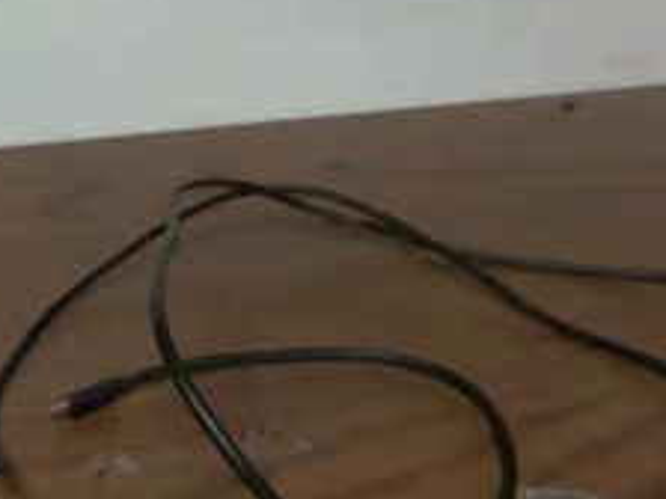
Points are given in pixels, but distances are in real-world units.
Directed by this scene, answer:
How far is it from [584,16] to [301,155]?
0.208 m

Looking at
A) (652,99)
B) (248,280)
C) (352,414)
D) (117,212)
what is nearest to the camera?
(352,414)

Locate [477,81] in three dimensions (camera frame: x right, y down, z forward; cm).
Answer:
(8.7, -10.8, 66.5)

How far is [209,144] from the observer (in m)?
0.603

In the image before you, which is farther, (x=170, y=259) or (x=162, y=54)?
(x=162, y=54)

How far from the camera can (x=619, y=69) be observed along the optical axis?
2.265 ft

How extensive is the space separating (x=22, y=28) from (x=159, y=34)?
0.083 metres

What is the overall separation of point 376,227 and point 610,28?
9.92 inches

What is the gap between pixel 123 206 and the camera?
1.728 ft

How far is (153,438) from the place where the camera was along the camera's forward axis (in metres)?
0.361

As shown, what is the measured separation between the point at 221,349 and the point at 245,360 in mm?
14

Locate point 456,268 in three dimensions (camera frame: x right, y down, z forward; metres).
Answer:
(0.054, 0.009, 0.482)

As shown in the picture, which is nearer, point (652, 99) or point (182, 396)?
point (182, 396)

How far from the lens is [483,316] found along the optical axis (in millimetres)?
450

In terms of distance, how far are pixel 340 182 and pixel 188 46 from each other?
5.16 inches

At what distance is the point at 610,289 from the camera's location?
47.3cm

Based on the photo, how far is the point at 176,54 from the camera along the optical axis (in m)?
0.594

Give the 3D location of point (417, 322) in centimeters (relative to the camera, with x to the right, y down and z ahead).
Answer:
(3.4, 3.2, 44.2)

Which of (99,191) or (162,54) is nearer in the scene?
(99,191)

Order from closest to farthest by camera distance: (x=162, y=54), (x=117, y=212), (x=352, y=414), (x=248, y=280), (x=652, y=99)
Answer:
(x=352, y=414) < (x=248, y=280) < (x=117, y=212) < (x=162, y=54) < (x=652, y=99)

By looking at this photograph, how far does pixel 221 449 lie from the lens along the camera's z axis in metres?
0.357

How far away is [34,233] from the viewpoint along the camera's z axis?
1.624 feet

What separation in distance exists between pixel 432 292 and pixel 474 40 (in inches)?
9.55
